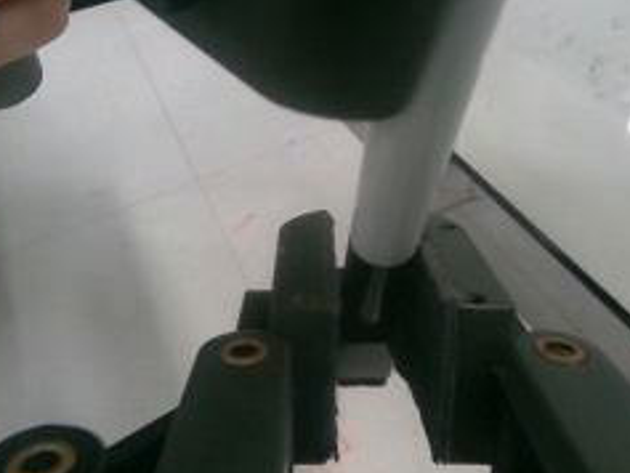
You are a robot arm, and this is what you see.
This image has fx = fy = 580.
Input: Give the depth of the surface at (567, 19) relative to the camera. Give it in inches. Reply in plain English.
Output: Relative to the camera, the surface at (567, 19) sits at a depth of 7.8 in.
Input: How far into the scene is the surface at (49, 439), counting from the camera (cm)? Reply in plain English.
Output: In camera coordinates, the surface at (49, 439) has a depth of 6.1 cm.
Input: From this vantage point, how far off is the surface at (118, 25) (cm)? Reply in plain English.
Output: Along the camera's viewing axis, the surface at (118, 25) is 40.9 cm out.
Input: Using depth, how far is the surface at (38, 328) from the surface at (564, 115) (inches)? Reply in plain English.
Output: Between the surface at (38, 328) and the surface at (564, 115), the distance is 8.3 in.
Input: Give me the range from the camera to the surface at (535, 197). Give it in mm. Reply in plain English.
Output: The camera sees the surface at (535, 197) at a depth of 189 mm.
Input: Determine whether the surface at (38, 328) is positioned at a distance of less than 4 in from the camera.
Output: No.
